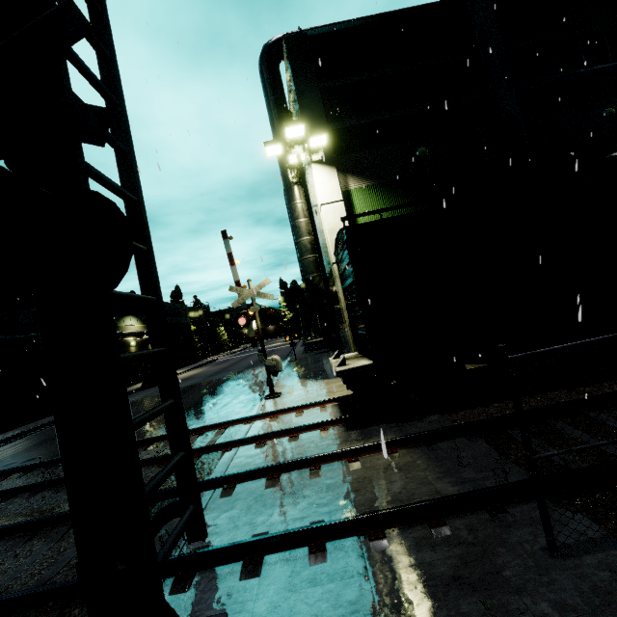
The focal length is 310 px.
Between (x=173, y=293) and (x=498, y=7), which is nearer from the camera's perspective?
(x=498, y=7)

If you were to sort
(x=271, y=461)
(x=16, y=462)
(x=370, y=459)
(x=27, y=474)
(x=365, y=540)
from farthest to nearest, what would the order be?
(x=16, y=462) > (x=27, y=474) > (x=271, y=461) > (x=370, y=459) > (x=365, y=540)

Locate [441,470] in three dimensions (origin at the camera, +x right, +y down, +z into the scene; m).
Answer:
(2.13, 2.61, 4.96)

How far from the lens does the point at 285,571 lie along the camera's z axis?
3.59 meters

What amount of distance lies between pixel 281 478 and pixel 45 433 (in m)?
19.4

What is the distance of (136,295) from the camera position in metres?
2.52

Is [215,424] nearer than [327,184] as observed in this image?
Yes

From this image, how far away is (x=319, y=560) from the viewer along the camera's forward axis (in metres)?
3.63

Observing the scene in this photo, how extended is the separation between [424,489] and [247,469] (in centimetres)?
371

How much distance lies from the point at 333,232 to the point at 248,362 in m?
26.6

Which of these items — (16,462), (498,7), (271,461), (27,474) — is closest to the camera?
(271,461)

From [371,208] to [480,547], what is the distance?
1179cm

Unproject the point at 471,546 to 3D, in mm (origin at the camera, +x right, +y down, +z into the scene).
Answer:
(1792, 2606, 3383)

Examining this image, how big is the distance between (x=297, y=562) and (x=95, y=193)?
4304 millimetres

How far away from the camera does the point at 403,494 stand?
15.0 feet

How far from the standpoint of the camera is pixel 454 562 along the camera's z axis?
3.22m

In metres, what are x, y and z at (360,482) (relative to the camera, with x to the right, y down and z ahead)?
(0.86, 2.89, 5.13)

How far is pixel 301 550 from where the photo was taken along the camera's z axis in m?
3.86

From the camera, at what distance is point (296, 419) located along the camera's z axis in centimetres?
930

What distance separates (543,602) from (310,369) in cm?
1621

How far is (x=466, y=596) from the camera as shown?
2.84 metres

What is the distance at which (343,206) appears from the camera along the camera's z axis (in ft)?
41.9

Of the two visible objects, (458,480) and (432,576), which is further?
(458,480)
